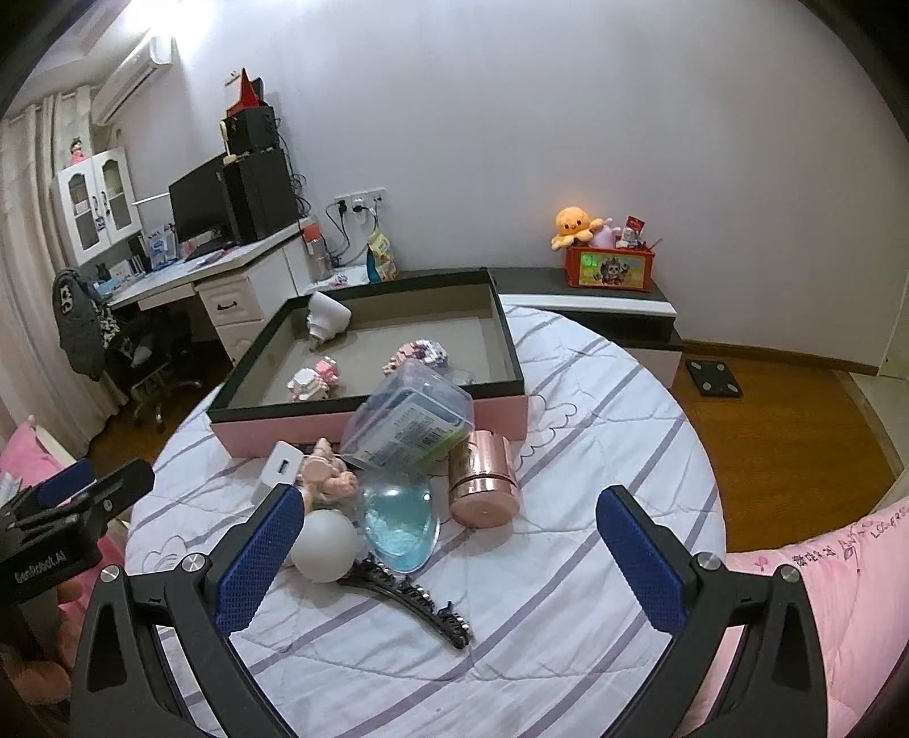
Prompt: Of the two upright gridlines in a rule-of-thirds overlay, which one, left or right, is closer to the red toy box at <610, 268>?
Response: right

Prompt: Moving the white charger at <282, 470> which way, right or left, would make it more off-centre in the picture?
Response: left

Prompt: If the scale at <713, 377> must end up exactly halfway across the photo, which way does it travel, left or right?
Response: left

